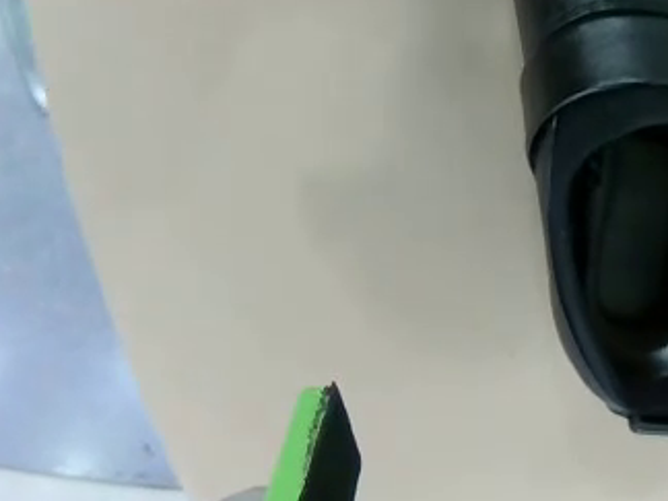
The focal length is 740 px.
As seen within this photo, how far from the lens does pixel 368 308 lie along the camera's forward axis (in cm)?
33.8

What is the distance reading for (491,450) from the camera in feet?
1.17

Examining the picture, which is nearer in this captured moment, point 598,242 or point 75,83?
point 598,242

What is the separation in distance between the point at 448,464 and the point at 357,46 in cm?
21.2

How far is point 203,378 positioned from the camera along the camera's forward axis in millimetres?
382

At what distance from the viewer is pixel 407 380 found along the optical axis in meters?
0.35

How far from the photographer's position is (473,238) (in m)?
0.31

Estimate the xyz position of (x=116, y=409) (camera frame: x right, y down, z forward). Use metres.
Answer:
(-0.518, 0.373, 1.688)

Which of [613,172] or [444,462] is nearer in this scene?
[613,172]

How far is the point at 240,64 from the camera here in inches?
11.92

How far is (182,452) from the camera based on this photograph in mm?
412

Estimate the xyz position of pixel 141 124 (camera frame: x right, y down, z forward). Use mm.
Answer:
(-88, -55, 327)

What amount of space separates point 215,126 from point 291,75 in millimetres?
43

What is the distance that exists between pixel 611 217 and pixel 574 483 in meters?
0.16

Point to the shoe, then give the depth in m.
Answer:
[636, 89], 0.187 m

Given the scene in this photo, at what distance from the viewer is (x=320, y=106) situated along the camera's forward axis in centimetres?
30.2

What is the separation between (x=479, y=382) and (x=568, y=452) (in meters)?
0.06

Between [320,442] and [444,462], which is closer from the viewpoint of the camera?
[320,442]
